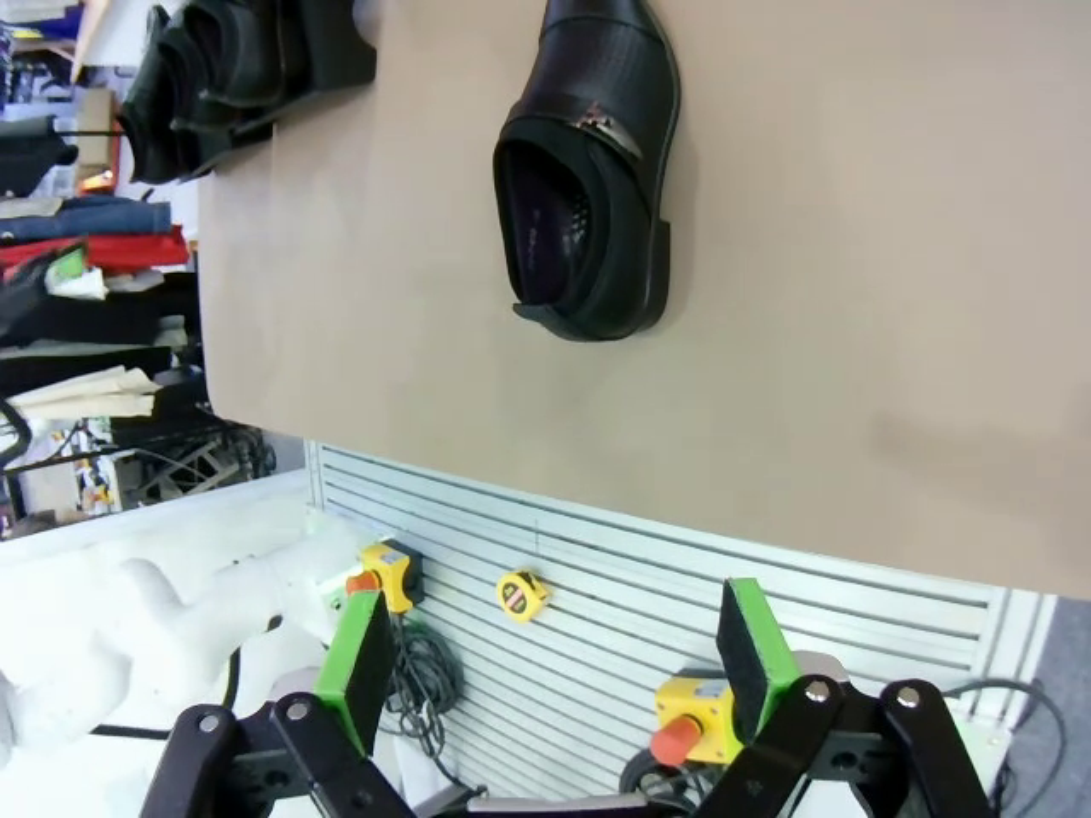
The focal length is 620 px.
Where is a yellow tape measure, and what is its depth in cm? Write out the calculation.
Pixel: (520, 592)
Endpoints: (503, 576), (537, 610)
Apparent size = √((537 − 503)² + (610 − 576)²) = 48 px
Real size ≈ 5.7 cm
Distance from the camera = focal length × real size / apparent size = 620 × 5.7 / 48 = 73.6 cm
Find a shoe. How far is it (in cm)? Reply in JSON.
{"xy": [588, 132], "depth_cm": 31.2}
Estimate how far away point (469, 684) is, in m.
0.84
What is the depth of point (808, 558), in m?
0.49
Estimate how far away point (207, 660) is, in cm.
69.5
